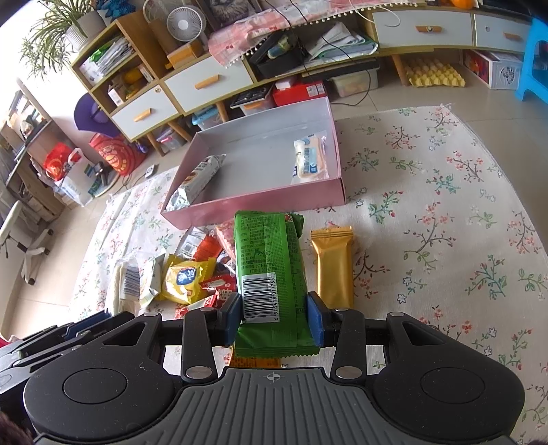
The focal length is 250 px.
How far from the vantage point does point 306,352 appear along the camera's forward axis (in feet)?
0.407

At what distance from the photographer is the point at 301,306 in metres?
0.129

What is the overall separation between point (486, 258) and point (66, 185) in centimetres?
209.5

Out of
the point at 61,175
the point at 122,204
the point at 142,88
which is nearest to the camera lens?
the point at 122,204

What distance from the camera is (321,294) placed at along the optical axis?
229mm

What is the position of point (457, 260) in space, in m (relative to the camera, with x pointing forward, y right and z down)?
(0.207, 0.181, 0.024)

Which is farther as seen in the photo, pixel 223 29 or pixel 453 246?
pixel 223 29

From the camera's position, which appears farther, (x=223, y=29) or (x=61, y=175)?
(x=61, y=175)

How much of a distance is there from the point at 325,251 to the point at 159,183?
0.391 metres

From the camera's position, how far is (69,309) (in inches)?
15.61

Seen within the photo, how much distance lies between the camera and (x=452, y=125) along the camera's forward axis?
0.296 metres

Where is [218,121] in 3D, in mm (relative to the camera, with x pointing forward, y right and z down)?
(1166, -280, -576)

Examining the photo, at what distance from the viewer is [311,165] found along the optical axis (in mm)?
318

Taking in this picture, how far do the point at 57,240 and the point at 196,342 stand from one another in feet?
7.802

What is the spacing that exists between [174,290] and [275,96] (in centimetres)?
99.0

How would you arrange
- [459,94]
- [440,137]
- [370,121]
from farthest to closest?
[459,94], [370,121], [440,137]

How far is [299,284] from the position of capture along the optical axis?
135mm

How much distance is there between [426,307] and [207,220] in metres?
0.290

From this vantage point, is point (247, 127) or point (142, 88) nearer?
point (247, 127)

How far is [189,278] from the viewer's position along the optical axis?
284 mm

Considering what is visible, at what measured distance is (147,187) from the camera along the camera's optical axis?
1.642 feet

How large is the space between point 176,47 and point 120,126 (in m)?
0.519

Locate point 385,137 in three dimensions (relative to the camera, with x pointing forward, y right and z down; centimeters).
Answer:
(33.2, 16.3, -14.6)
